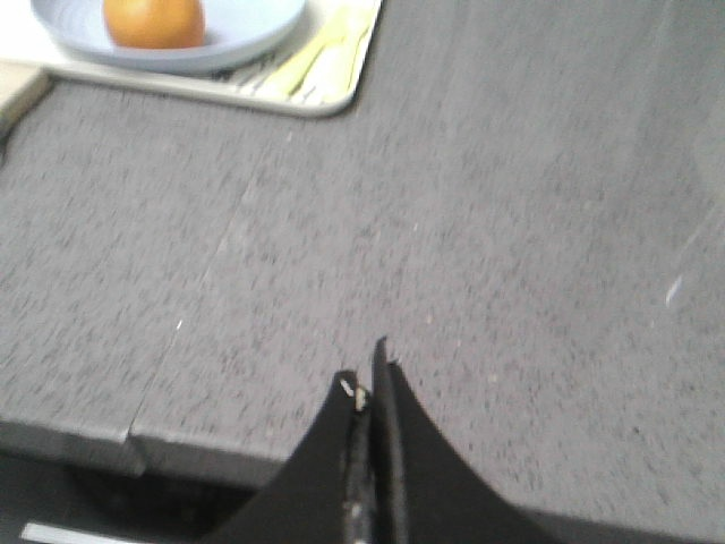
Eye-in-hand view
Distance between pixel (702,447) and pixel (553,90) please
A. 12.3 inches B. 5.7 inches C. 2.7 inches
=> A
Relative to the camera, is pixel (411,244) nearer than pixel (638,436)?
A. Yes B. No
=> B
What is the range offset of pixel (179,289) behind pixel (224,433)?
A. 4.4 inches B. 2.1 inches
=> B
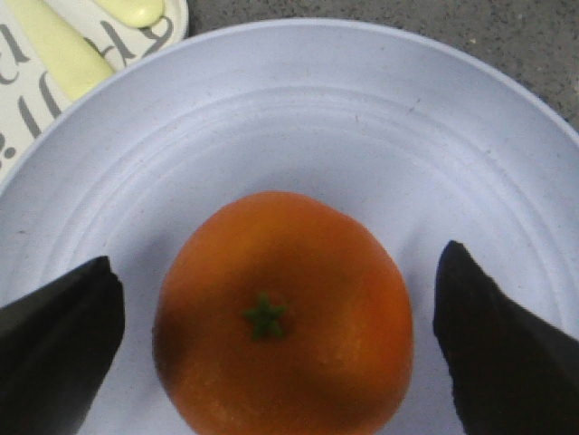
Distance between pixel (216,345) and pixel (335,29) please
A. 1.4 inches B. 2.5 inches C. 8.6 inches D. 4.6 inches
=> D
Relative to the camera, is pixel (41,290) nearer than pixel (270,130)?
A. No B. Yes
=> B
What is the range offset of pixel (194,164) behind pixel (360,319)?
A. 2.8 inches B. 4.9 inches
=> A
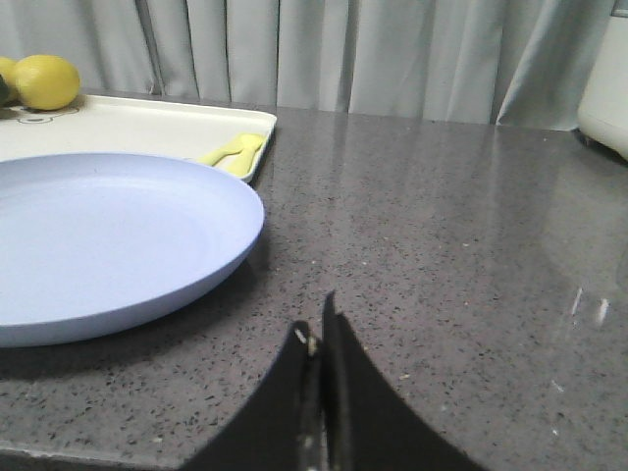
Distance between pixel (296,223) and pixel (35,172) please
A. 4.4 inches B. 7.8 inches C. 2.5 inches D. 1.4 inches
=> B
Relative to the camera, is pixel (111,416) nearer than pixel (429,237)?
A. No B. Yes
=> B
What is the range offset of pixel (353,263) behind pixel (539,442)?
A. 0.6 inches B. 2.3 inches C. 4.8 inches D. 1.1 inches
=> C
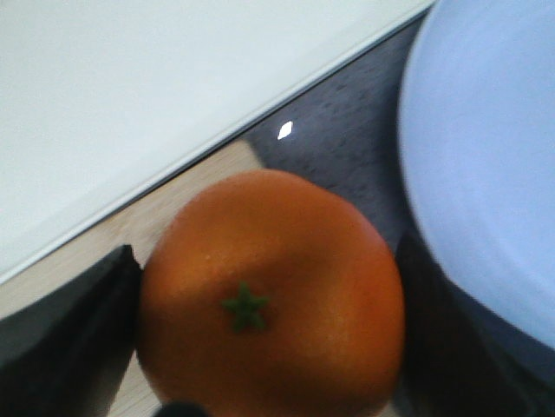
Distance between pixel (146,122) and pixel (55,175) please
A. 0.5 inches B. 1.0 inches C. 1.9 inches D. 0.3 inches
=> C
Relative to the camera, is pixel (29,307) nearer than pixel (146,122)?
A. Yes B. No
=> A
